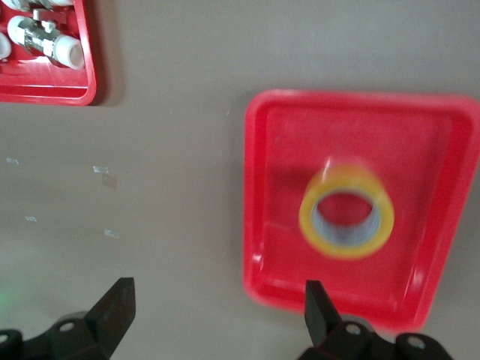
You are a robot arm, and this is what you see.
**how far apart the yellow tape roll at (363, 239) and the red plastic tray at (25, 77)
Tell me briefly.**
Estimated: 0.586 m.

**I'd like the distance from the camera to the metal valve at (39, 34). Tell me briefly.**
About 0.396 m from the camera.

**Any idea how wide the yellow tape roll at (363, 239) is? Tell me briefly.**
roughly 0.110 m

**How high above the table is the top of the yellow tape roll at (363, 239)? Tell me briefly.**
Its top is 0.053 m up.

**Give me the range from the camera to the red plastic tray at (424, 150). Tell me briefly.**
0.347 m.

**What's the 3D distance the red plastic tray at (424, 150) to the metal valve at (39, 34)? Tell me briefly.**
About 0.527 m.

